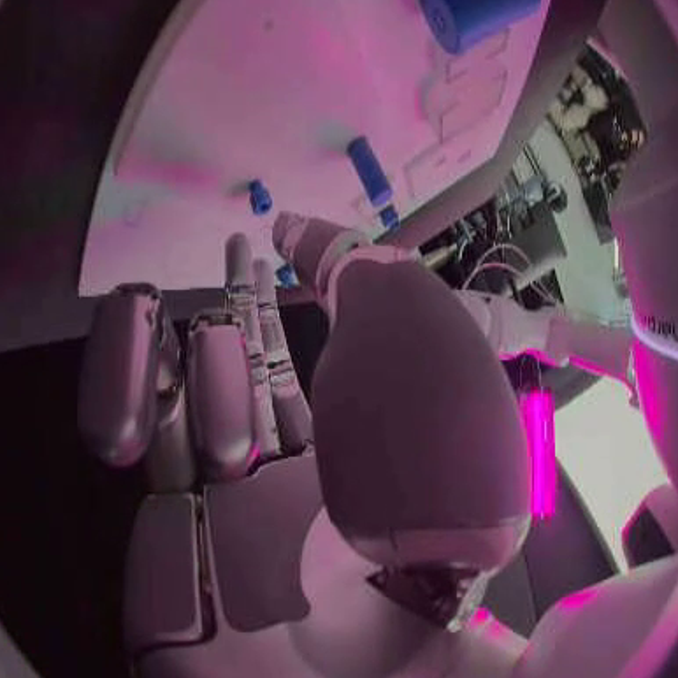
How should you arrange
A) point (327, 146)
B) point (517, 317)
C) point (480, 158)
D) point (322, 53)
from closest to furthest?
point (322, 53), point (327, 146), point (480, 158), point (517, 317)

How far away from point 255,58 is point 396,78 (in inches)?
3.56

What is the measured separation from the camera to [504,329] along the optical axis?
39.7cm

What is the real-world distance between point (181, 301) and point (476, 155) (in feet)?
1.415

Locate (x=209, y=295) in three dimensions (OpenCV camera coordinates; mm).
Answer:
(-166, -43, 274)

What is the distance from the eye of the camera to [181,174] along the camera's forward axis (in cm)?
9.4

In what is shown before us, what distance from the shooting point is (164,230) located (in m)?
0.125

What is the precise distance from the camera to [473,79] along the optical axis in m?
0.112

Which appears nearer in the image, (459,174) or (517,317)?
(459,174)

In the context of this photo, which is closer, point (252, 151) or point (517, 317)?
point (252, 151)

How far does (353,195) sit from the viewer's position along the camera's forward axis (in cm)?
22.1

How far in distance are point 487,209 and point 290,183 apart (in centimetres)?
94.1

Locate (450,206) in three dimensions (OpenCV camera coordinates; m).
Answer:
(0.253, -0.233, 0.463)

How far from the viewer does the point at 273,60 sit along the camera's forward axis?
0.069m

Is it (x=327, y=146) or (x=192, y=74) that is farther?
(x=327, y=146)

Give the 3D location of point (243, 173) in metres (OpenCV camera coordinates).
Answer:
(-0.057, -0.079, 0.120)

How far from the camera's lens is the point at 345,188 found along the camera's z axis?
7.91 inches

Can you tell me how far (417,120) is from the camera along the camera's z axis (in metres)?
0.152

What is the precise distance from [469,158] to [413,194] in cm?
9.7

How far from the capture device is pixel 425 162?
0.219m

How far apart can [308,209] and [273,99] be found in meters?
0.115

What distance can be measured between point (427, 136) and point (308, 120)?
0.131m

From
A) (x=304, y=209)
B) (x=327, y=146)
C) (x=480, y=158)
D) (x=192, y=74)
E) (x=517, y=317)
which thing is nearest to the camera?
(x=192, y=74)
